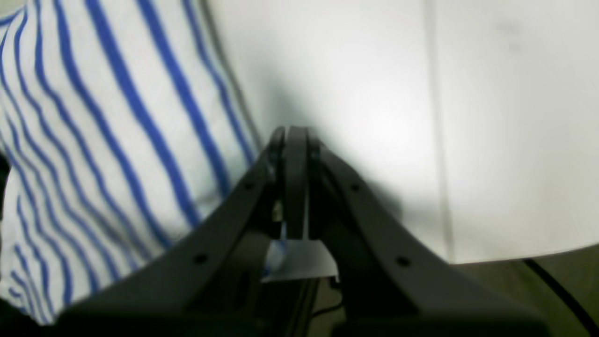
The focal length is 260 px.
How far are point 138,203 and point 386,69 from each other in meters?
0.18

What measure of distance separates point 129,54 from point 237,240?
0.16 metres

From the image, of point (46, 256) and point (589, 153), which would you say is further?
point (46, 256)

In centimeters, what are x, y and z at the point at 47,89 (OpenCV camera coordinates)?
(-17.2, -5.4, 17.1)

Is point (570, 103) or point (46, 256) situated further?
point (46, 256)

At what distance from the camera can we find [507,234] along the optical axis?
0.15 metres

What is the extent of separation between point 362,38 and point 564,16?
96 mm

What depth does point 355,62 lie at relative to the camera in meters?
0.14

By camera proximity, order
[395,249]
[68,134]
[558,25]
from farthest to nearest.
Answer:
[68,134] → [558,25] → [395,249]

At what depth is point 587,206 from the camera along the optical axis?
137 millimetres

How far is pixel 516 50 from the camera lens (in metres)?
0.13

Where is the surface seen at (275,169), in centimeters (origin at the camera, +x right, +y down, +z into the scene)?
(-0.9, 0.0, 9.0)

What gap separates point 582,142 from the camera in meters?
0.13

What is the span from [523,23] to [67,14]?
0.852 ft

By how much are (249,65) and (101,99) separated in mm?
103

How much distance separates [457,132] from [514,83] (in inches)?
1.41

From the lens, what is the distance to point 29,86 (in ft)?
0.57

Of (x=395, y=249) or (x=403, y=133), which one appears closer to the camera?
(x=395, y=249)

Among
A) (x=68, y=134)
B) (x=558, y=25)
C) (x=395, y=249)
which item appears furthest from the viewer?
(x=68, y=134)

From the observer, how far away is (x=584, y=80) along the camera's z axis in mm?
126

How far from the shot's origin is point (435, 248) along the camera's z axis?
0.16 meters

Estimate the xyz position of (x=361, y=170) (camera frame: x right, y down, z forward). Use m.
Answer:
(0.036, 0.001, 0.154)

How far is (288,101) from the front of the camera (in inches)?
5.99
